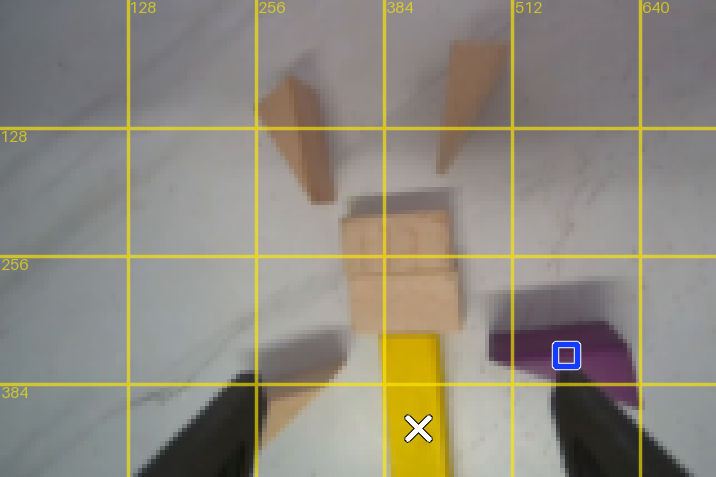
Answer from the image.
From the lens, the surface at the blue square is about 6.3 inches away.
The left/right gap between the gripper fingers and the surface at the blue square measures 2.7 inches right.
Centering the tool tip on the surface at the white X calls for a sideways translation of 0.2 inches right.
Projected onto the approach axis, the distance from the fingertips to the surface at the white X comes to 2.1 inches.
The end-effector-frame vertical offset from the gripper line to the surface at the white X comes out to 4.0 inches down.
